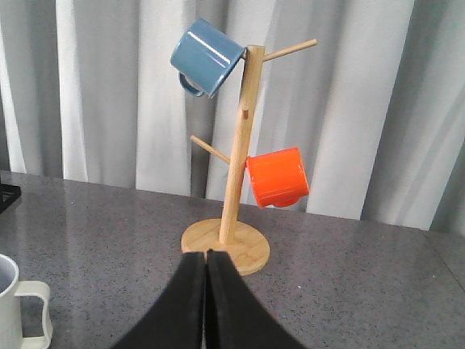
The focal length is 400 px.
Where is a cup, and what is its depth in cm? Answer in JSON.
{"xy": [205, 56], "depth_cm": 45.0}
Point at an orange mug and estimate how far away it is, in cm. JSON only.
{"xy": [277, 174], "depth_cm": 50.2}
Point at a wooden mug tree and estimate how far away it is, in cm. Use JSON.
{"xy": [247, 245], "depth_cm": 58.1}
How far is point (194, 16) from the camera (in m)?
0.60
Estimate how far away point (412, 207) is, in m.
0.69
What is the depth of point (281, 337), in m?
0.07
